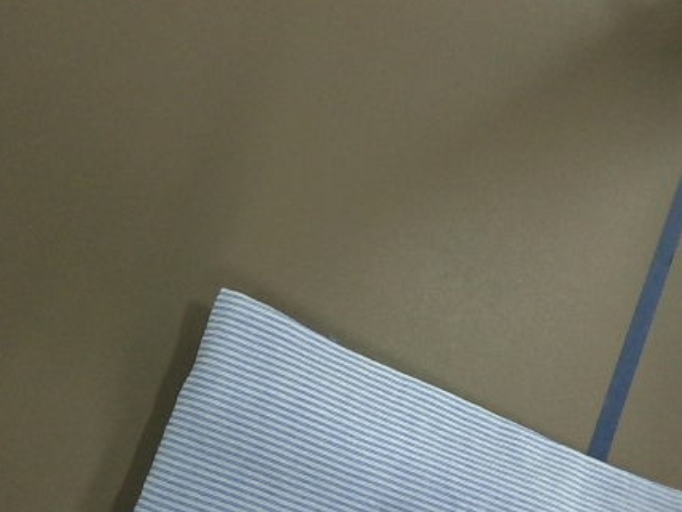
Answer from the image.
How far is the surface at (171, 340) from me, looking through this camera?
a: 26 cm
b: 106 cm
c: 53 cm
a
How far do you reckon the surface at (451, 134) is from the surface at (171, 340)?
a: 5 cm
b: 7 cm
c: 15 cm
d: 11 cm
c
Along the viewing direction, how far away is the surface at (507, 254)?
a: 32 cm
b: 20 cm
a
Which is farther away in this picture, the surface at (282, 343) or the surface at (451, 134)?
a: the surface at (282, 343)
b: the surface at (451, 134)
b
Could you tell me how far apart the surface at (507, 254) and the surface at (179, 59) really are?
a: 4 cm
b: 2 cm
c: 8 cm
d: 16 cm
d
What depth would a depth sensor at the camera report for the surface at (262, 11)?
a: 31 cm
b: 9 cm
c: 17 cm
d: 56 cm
a
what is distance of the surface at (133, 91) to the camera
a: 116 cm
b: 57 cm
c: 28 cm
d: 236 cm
c
